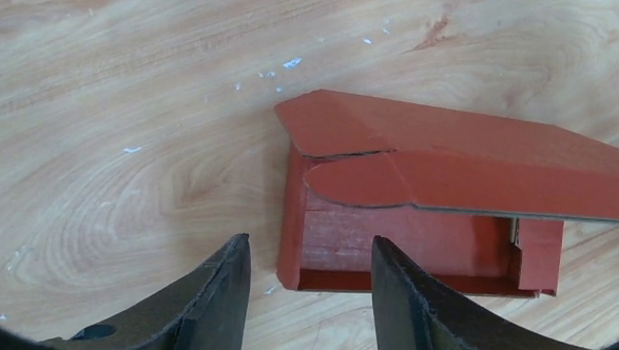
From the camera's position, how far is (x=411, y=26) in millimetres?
222

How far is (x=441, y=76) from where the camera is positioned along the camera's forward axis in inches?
8.95

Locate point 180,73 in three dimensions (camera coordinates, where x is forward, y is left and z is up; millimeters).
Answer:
(196, 55, 43)

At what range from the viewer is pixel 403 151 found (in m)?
0.118

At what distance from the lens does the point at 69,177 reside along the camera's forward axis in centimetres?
18.6

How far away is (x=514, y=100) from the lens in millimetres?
239

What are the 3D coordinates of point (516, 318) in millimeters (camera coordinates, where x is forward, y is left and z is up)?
(244, -113, -79)

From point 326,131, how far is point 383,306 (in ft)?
0.184

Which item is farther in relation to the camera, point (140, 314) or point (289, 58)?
point (289, 58)

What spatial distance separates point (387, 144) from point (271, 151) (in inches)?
3.67

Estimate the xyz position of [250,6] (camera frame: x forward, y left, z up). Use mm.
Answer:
(203, 26, 74)

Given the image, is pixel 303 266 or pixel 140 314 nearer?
pixel 140 314

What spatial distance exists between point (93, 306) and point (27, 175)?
2.35 inches

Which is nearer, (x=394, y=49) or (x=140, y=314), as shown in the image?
(x=140, y=314)

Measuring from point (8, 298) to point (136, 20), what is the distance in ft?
0.409

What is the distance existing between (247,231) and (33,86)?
4.11 inches

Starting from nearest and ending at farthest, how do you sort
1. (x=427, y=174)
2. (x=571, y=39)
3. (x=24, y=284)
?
1. (x=427, y=174)
2. (x=24, y=284)
3. (x=571, y=39)

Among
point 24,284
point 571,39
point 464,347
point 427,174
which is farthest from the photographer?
point 571,39

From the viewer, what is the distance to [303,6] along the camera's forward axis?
0.209m

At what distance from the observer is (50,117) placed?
0.184m

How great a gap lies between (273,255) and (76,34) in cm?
12.4

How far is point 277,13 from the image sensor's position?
0.206 metres

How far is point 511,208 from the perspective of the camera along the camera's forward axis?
10.3 centimetres
